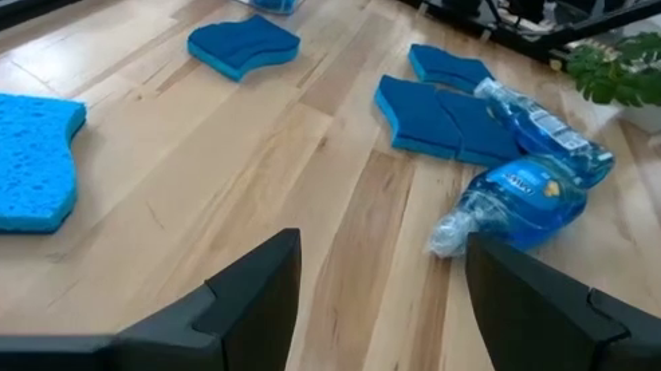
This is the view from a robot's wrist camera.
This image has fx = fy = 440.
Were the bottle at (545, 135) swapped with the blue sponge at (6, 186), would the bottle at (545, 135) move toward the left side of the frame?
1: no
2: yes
2
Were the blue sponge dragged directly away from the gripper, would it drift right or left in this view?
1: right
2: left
2
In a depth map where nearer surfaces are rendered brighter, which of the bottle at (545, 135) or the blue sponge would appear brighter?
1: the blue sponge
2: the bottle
1
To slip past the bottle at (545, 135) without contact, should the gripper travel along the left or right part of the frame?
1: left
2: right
1
